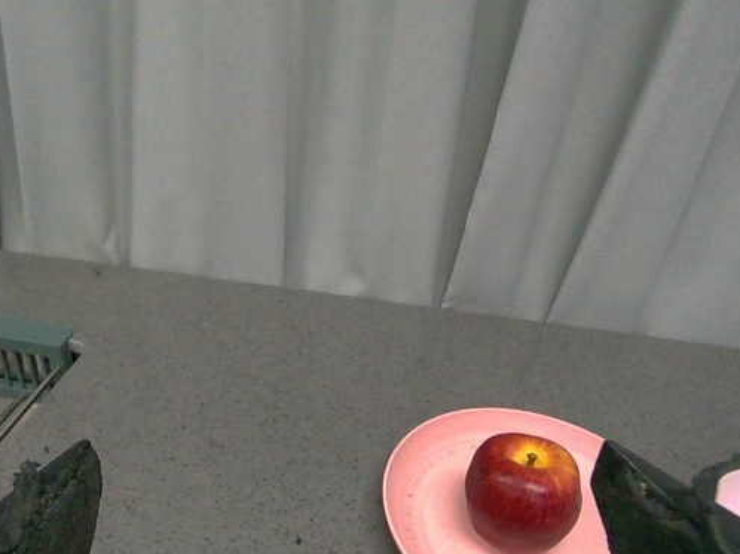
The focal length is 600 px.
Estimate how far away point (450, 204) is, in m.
0.673
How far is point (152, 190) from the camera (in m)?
0.733
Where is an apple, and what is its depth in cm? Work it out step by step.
Location: (522, 477)
Opposite edges: (523, 434), (523, 551)
Span in pixels = 551 − 434 = 117 px
Real span ≈ 8.0 cm
Distance from the camera = focal length × real span / span in pixels = 600 × 8.0 / 117 = 41.0 cm
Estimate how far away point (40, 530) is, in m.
0.078
